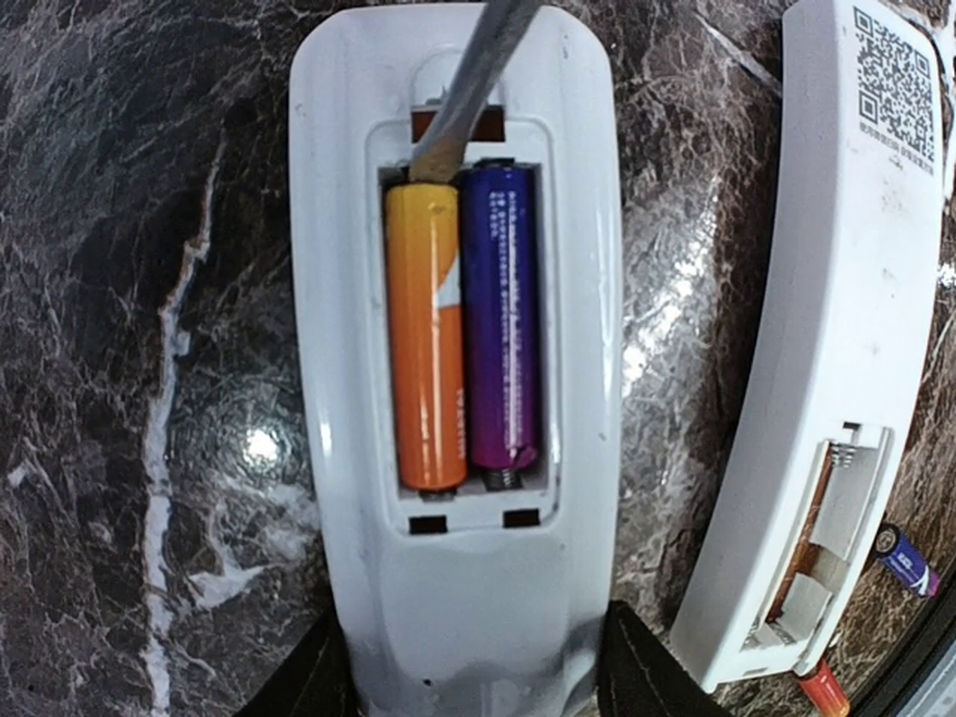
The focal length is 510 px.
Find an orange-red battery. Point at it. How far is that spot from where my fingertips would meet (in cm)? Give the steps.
Where the fingertips would meet: at (477, 632), depth: about 9.2 cm
Orange-red battery: at (420, 209), depth: about 6.5 cm
Ahead = object depth - fingertip depth = 6.5 - 9.2 = -2.7 cm
Right of the fingertips: about -0.8 cm
Down from the fingertips: about -7.4 cm
Total distance = sqrt(ahead^2 + right^2 + down^2) = sqrt((-2.7)^2 + (-0.8)^2 + (-7.4)^2) = 7.9 cm
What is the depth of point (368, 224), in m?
0.066
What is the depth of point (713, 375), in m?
0.093
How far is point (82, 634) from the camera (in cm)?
9.1
